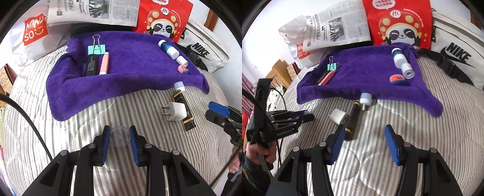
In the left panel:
Question: For this image, is the camera closer to the blue-and-white bottle at (x=167, y=48) or not, when compared with the binder clip at (x=96, y=49)? (yes/no)
Answer: no

Question: For this image, is the camera closer to the purple towel at (x=128, y=60) or not, when compared with the striped bed at (x=90, y=120)? (yes/no)
Answer: no

Question: For this image, is the camera closer to point (x=60, y=75) or not, when compared with point (x=104, y=58)? (yes/no)
Answer: yes

Question: For this image, is the camera closer to point (x=45, y=140) or not, when compared with point (x=197, y=106)? (yes/no)
Answer: yes

